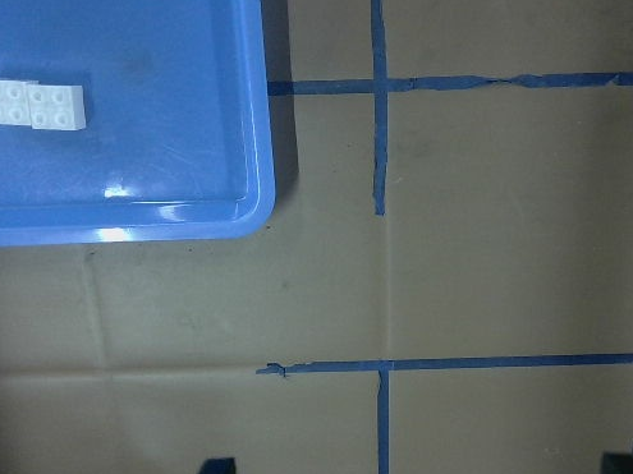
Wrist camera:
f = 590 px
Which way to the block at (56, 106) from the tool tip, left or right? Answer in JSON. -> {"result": "left"}
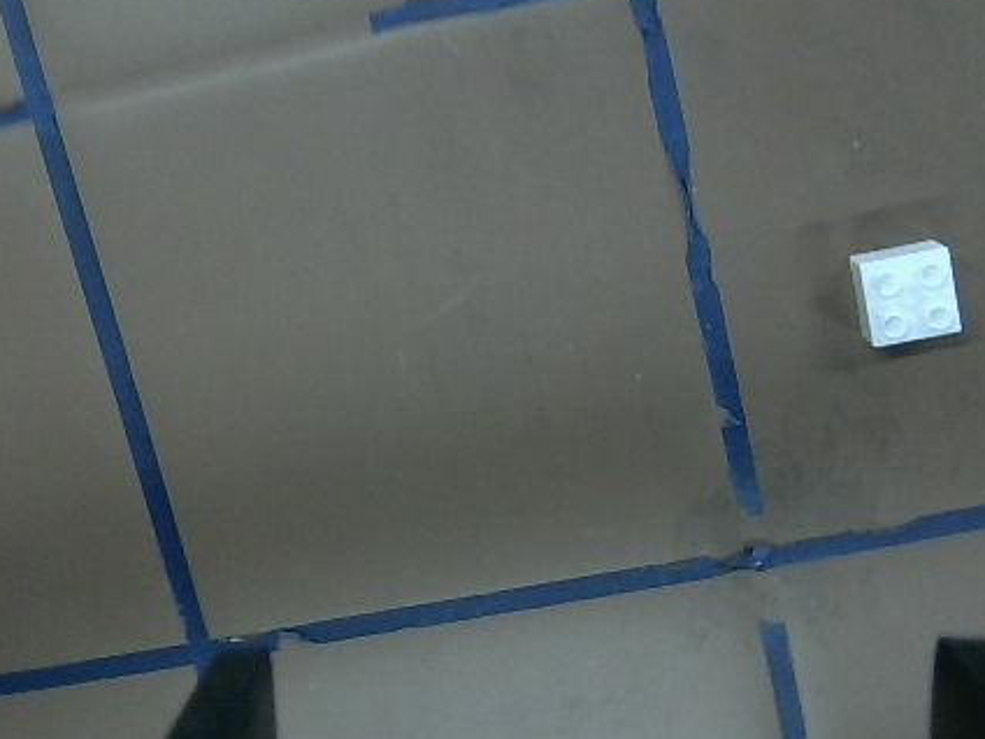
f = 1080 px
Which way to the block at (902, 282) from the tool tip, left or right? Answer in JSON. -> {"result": "right"}
